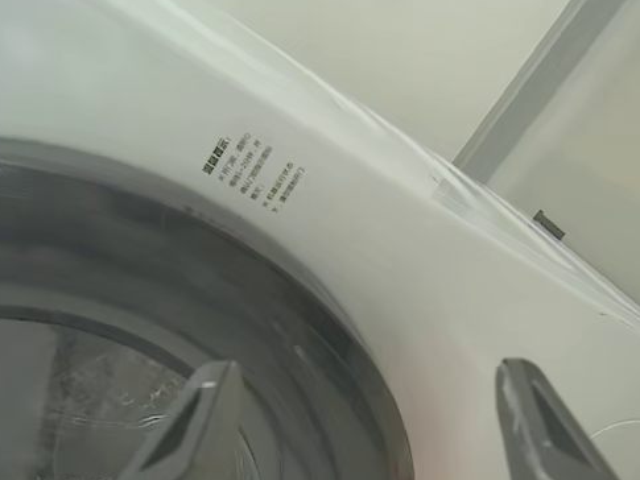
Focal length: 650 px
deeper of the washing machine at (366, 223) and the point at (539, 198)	point at (539, 198)
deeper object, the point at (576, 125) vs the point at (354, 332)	point at (576, 125)
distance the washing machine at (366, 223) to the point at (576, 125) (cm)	70.6
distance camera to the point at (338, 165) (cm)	38.2
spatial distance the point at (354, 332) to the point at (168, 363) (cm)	11.2
